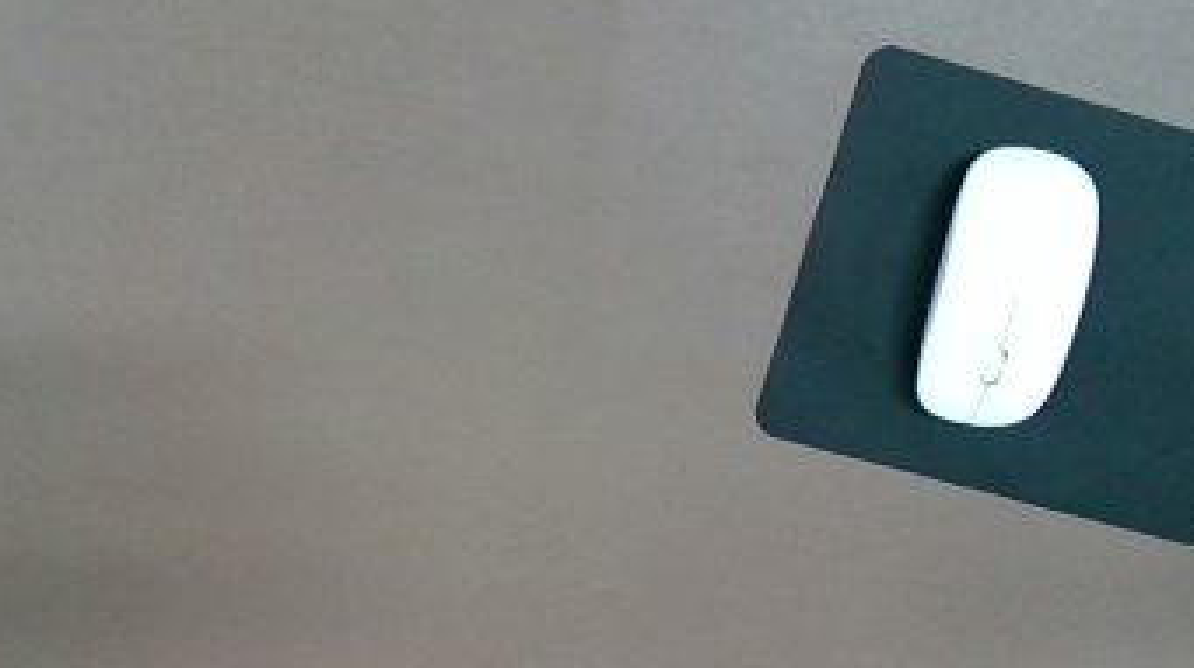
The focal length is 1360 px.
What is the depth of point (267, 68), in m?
0.530
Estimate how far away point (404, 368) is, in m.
0.558
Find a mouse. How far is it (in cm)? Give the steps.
Location: (1031, 208)
Edge pixels: (977, 425), (1046, 150)
Size in pixels = sqrt((1046 - 977)**2 + (425 - 150)**2) = 284 px
Real size ~ 11.0 cm
Depth = focal length * real size / size in pixels = 1360 * 11.0 / 284 = 52.7 cm
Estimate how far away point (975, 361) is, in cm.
53.7
